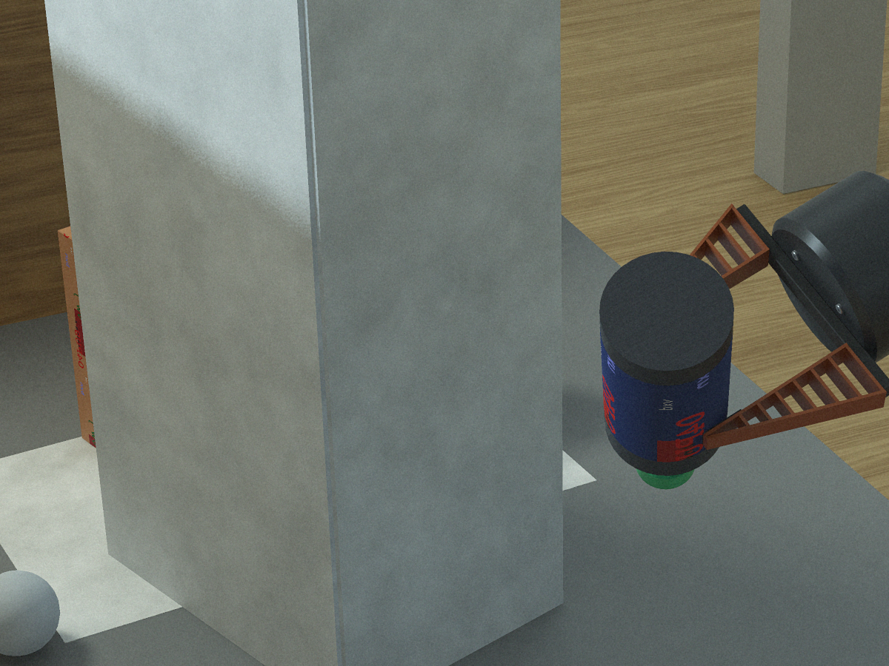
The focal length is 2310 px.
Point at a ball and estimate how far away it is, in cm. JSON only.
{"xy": [26, 613], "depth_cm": 151.0}
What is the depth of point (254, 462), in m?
1.444
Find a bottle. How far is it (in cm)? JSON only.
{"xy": [665, 362], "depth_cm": 98.3}
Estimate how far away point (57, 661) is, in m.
1.535
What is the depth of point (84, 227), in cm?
151.2
